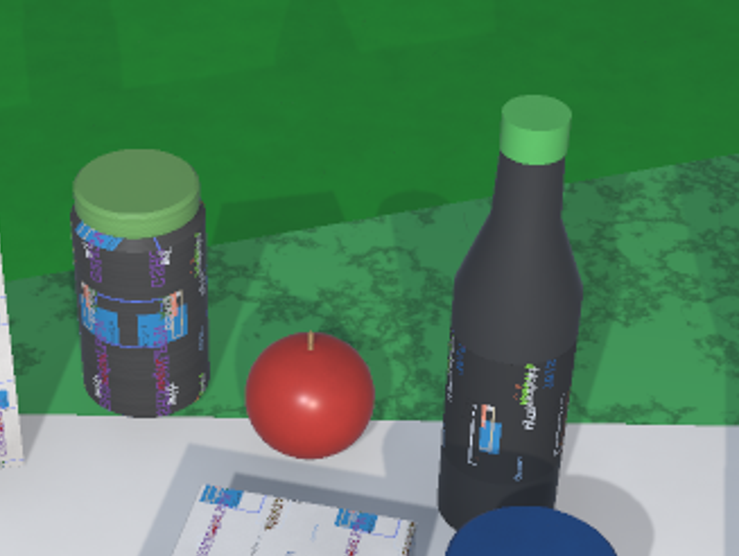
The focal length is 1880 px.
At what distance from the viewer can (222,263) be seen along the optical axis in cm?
112.4

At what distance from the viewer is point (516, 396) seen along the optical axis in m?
0.88

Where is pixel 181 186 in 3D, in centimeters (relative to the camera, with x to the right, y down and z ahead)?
(-9.4, -4.6, 94.8)

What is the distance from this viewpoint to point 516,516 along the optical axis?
2.574 feet

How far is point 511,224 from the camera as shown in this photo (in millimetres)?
844

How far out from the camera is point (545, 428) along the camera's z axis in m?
0.90

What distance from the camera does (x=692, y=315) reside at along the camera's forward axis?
1.10 m

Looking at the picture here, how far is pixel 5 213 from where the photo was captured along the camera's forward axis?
2.50m

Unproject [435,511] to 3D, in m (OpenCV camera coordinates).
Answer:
(0.033, 0.119, 0.956)

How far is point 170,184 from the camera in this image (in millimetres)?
949

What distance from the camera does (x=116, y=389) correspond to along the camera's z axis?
3.247 feet
